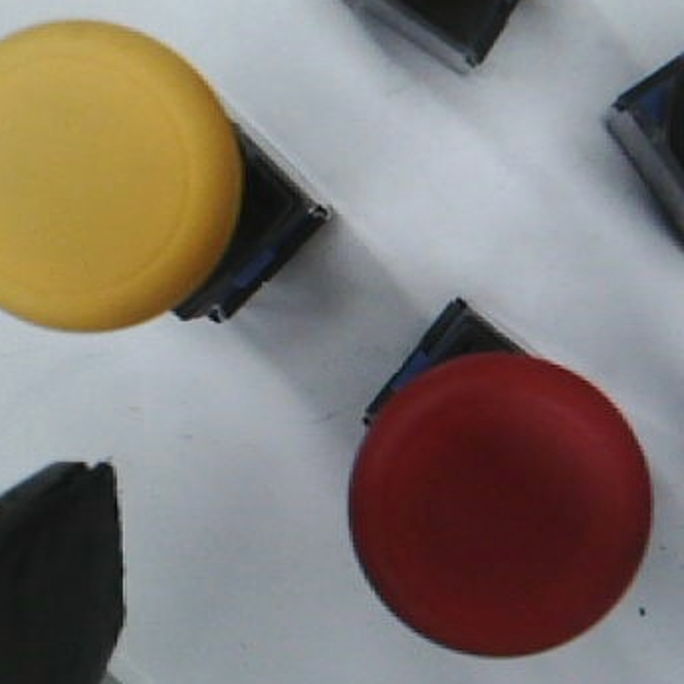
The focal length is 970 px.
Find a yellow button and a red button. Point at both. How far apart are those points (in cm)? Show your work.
Yellow button: pixel (86, 161), depth ≈ 11.8 cm
Red button: pixel (498, 474), depth ≈ 12.1 cm
Offset in the image plane ≈ 6.3 cm
Depth offset = 12.1 - 11.8 = 0.3 cm
Distance = √(offset in the image plane² + depth offset²) = √(6.3² + 0.3²) = 6.3 cm
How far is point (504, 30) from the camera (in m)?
0.19
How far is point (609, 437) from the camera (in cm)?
12.1
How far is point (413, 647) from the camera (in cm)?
19.7
